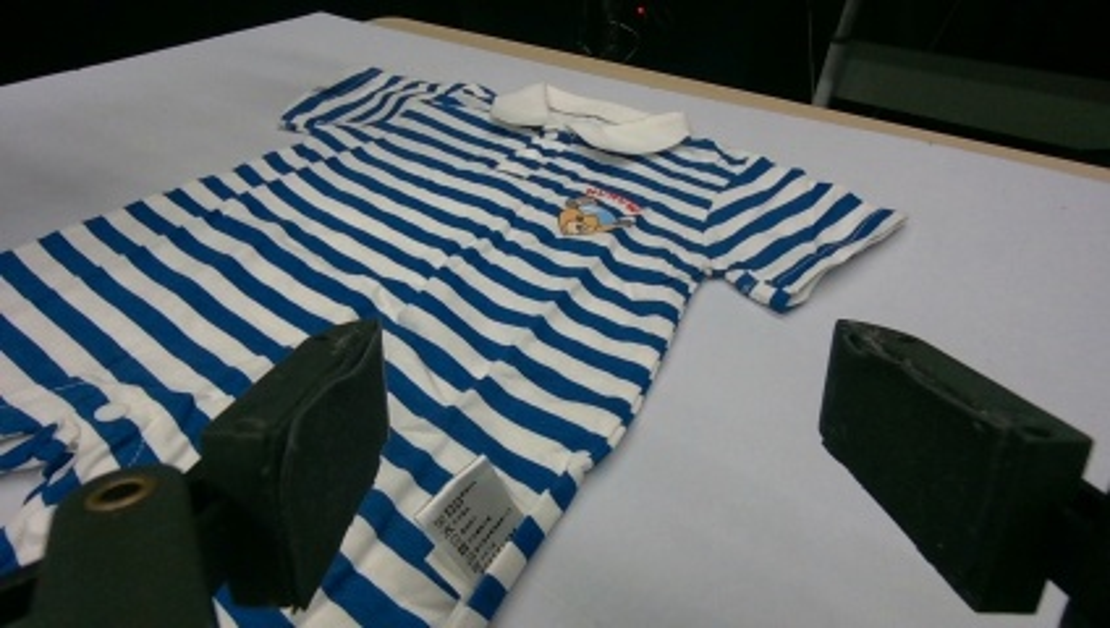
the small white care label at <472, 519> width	25 millimetres
